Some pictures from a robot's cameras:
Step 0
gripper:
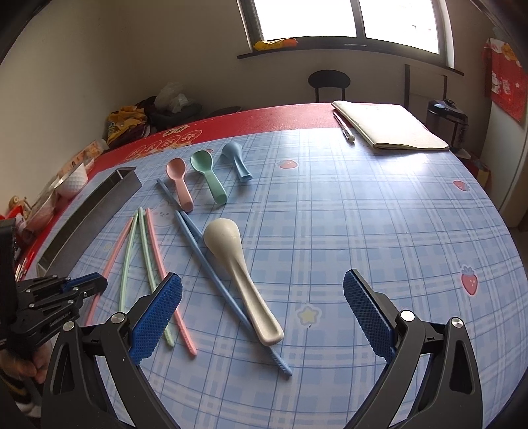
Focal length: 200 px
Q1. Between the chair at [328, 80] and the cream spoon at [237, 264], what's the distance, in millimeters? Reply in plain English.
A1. They're about 1160 mm apart.

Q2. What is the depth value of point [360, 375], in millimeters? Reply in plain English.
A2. 94 mm from the camera.

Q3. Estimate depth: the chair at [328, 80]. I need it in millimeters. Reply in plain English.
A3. Approximately 898 mm.

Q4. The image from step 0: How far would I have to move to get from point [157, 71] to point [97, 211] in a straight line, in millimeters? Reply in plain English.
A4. It's about 1322 mm.

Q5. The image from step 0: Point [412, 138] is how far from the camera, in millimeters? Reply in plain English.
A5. It's roughly 268 mm from the lens.

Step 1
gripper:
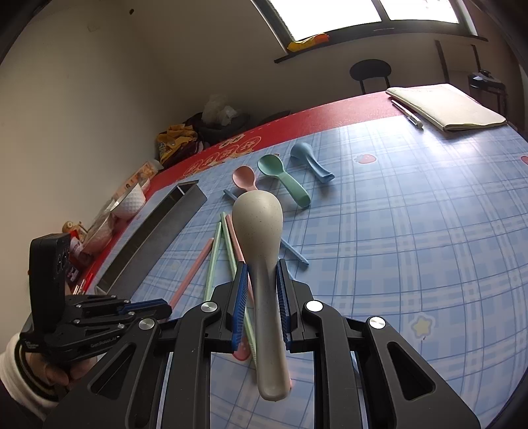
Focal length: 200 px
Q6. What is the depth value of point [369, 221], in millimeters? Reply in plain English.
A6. Close to 166 mm.

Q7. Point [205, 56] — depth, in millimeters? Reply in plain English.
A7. It's 992 mm away.

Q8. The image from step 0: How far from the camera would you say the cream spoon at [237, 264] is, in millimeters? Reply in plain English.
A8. Around 169 mm.

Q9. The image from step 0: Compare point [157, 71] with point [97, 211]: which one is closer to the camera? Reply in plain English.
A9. Point [97, 211] is in front.

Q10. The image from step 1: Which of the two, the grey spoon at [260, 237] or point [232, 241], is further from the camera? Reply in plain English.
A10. point [232, 241]

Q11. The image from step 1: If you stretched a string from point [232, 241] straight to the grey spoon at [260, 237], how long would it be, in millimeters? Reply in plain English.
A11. It's about 119 mm.

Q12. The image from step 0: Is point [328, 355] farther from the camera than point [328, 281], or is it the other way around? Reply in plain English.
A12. It's point [328, 281].

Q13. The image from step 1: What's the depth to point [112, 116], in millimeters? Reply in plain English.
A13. It's about 827 mm away.

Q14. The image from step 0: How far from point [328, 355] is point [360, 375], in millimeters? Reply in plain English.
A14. About 28 mm.

